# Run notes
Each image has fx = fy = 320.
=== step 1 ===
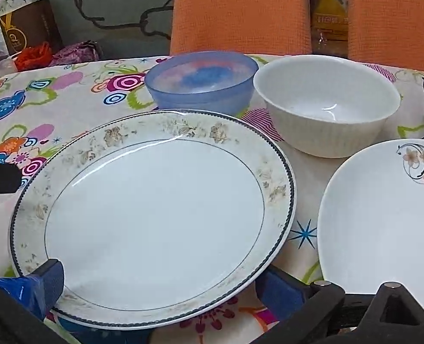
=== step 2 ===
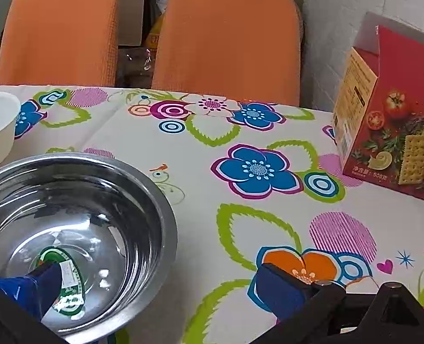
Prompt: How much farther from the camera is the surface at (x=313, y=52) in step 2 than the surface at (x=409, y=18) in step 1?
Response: 39.9 cm.

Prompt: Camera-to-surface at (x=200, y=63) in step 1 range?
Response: Approximately 31.9 cm.

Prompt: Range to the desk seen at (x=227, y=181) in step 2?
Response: Approximately 28.0 cm.

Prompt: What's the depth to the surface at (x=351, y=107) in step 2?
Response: Approximately 31.5 cm.

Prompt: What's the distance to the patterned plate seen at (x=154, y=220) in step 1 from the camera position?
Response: Approximately 17.9 cm.

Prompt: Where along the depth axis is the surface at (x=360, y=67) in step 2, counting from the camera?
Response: Approximately 30.0 cm.

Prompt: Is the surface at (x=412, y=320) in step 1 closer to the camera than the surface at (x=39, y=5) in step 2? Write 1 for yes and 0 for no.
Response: 1

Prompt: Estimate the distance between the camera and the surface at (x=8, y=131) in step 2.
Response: Approximately 23.1 cm.

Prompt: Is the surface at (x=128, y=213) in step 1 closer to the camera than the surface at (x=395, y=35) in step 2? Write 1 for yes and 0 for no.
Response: 1

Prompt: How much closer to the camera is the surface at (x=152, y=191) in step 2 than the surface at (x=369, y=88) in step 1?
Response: 6.3 cm.

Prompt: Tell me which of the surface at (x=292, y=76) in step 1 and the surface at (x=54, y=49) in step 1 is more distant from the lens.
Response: The surface at (x=54, y=49) in step 1.

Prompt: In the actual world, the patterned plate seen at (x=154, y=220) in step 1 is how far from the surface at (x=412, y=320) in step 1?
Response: Approximately 14.3 cm.

